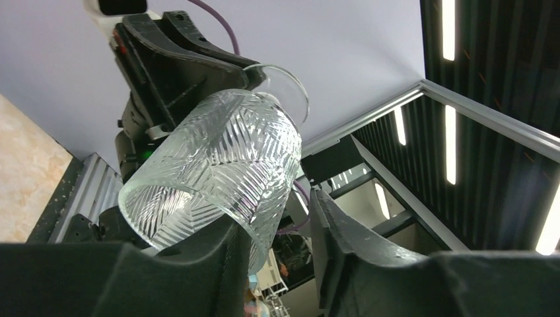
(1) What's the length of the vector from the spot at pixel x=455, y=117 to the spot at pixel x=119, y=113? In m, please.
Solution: 2.716 metres
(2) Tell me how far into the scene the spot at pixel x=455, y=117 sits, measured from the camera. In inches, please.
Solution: 100.9 inches
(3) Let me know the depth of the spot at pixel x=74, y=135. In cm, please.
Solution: 68.0 centimetres
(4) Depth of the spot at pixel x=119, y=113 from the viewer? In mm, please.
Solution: 688 millimetres
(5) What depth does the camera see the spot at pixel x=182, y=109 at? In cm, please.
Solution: 23.2 centimetres
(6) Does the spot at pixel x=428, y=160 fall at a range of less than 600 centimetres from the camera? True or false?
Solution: true
